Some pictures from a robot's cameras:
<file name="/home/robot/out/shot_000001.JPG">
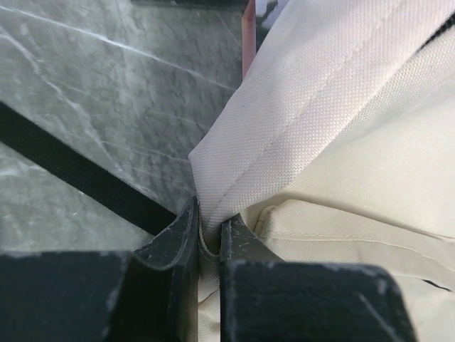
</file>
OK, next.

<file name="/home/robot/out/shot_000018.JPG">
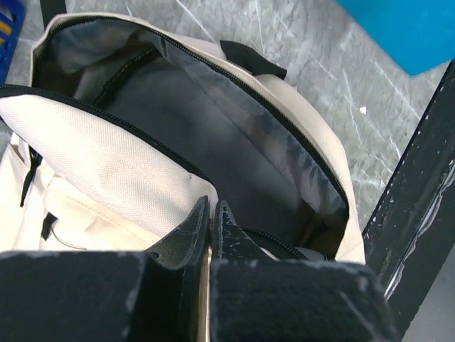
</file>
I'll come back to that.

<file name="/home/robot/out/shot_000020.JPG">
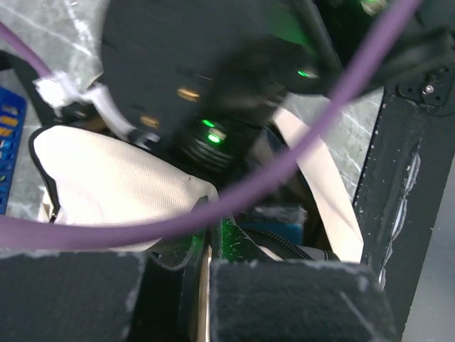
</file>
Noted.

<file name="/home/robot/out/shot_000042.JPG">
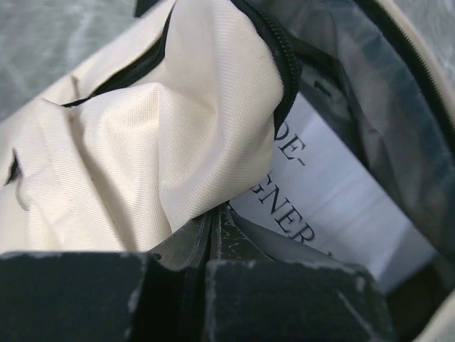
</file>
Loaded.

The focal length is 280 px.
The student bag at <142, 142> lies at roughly 0.182 metres from the camera.
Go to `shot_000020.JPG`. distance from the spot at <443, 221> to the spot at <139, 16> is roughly 0.462 metres
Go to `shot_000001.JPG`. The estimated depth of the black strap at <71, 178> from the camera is 0.227 metres.
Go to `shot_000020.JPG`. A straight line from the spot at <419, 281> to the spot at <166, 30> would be 0.463 metres long.
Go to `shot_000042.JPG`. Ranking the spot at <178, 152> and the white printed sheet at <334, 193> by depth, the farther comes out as the white printed sheet at <334, 193>.
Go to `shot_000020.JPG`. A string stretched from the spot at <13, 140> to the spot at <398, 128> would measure 0.526 metres.
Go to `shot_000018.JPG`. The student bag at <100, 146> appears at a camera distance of 0.145 metres.
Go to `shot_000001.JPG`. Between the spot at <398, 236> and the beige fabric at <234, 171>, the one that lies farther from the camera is the spot at <398, 236>.
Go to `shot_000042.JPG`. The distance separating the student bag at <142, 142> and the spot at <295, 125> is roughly 0.110 metres.
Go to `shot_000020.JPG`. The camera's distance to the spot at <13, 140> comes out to 0.369 metres.
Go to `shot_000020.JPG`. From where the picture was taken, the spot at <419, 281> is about 0.389 metres away.
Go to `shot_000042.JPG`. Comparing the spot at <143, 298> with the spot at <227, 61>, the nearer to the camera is the spot at <143, 298>.
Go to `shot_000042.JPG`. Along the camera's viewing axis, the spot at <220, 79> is 0.120 metres out.
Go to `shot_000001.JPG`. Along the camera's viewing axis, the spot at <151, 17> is 0.229 metres out.
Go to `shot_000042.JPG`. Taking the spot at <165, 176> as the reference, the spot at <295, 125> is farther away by 0.067 metres.
